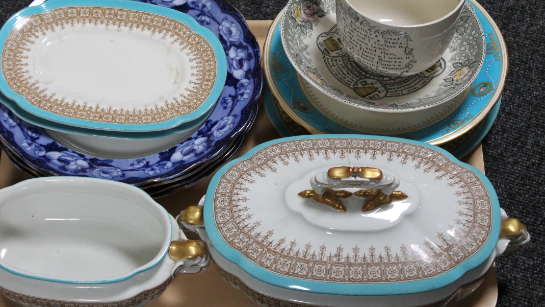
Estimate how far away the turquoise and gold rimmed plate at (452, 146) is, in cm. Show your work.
Edges: (265, 110), (493, 121)
Real span ≈ 24.4 cm
Span in the image = √((493 - 265)² + (121 - 110)²) = 228 px
Focal length ≈ 690 px
Depth = focal length · real span / span in the image = 690 · 24.4 / 228 = 73.8 cm
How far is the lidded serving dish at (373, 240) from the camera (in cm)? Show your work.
Edges: (203, 214), (501, 216)
Real span ≈ 24.1 cm
Span in the image = √((501 - 203)² + (216 - 214)²) = 298 px
Depth = focal length · real span / span in the image = 690 · 24.1 / 298 = 55.8 cm
